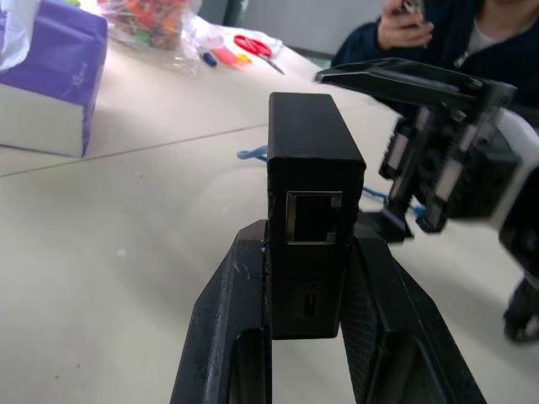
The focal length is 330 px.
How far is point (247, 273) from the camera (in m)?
0.07
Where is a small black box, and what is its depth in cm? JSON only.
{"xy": [315, 160], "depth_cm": 7.2}
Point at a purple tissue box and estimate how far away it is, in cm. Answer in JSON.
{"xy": [49, 92], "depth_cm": 18.8}
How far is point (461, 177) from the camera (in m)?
0.15
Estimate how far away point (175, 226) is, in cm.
22.2
